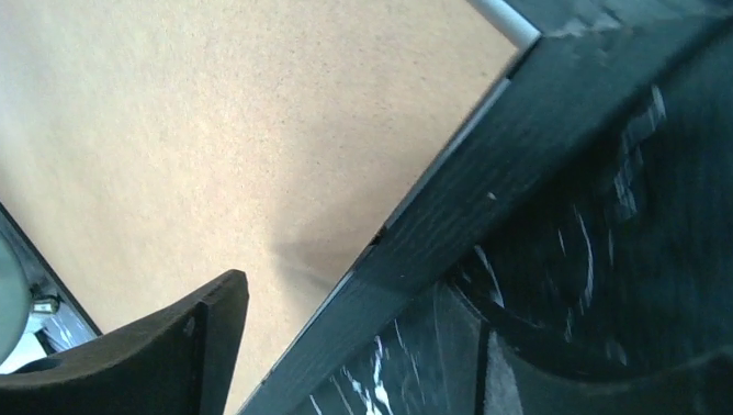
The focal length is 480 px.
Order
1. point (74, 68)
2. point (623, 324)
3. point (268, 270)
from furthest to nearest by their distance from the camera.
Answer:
point (74, 68)
point (268, 270)
point (623, 324)

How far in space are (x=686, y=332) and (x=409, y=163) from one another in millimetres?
78

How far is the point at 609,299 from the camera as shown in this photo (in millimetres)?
121

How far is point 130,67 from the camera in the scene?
0.619 ft

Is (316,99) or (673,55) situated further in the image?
(316,99)

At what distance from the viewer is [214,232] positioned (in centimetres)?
19.9

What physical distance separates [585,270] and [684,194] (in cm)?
3.0

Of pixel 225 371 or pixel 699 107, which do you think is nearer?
pixel 699 107

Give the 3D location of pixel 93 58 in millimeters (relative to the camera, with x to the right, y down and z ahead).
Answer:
(-119, -64, 206)

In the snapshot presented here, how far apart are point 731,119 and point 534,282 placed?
61 mm

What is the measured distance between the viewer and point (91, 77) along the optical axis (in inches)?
8.44

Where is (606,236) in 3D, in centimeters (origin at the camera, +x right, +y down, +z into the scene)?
(5.8, 0.7, 11.6)

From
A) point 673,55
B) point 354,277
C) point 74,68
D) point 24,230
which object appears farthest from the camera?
point 24,230

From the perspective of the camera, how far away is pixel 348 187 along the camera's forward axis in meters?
0.14

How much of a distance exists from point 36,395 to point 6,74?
308mm

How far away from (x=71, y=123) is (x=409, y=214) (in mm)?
209

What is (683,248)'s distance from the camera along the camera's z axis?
0.11 meters

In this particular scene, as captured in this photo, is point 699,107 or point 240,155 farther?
point 240,155

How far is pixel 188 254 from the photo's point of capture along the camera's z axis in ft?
0.73

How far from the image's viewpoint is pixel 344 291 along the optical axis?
16.1cm

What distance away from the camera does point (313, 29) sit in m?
0.12

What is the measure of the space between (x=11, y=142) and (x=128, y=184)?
0.531 ft

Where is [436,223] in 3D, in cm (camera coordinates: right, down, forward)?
(1.9, 0.4, 12.9)
